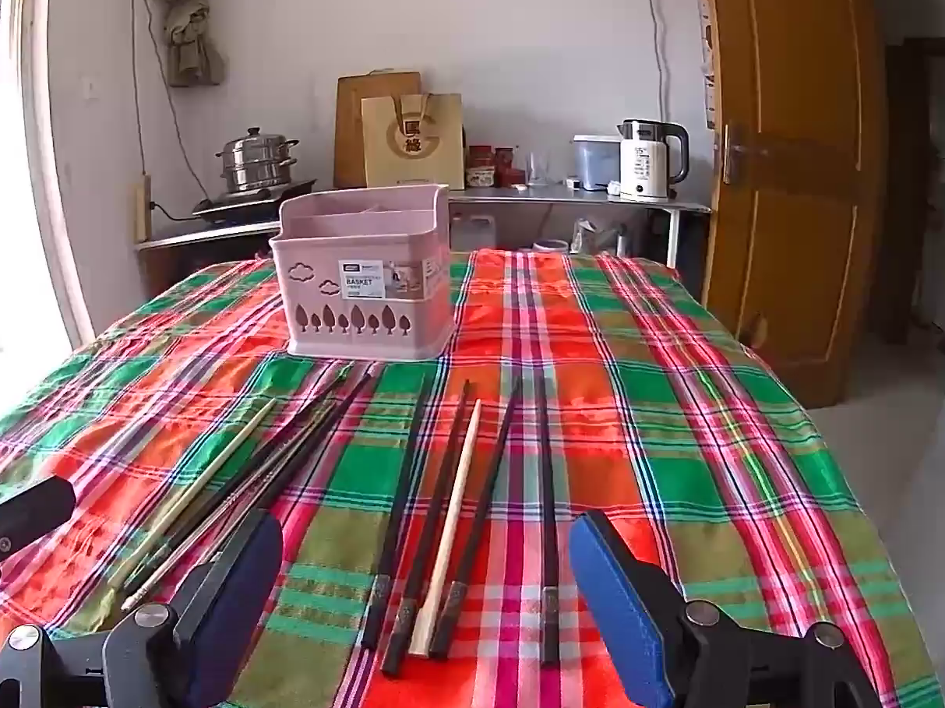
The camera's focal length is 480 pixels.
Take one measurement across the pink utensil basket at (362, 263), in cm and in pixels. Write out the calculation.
Physical size ~ 15.0 cm
Opposite edges: (278, 278), (448, 271)
Size in pixels = sqrt((448 - 278)**2 + (278 - 271)**2) = 170 px
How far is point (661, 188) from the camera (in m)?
1.129
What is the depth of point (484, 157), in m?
1.516
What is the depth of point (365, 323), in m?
0.407
